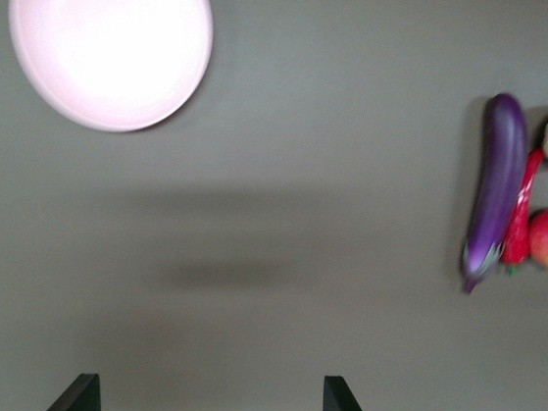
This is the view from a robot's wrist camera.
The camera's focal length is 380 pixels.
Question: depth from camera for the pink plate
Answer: 0.410m.

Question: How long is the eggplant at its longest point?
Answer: 0.226m.

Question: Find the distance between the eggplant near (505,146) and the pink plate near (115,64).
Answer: 0.449m.

